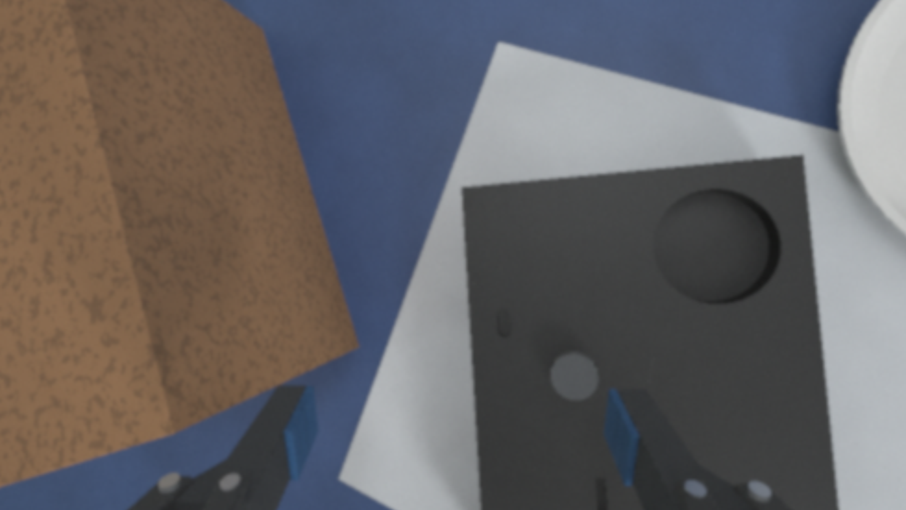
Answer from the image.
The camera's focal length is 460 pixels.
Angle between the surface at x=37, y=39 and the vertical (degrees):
90 degrees
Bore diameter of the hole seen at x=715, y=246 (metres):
0.048m
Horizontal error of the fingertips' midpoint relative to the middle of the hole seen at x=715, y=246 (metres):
0.110m
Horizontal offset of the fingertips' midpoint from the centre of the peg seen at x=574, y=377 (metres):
0.038m
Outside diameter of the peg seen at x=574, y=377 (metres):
0.020m
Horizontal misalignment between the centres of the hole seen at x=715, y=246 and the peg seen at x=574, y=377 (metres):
0.081m
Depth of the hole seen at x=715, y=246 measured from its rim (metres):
0.012m
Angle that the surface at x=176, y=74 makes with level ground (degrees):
90 degrees
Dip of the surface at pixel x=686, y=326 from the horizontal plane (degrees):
0 degrees
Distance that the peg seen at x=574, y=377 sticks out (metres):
0.007m
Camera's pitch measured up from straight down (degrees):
14 degrees
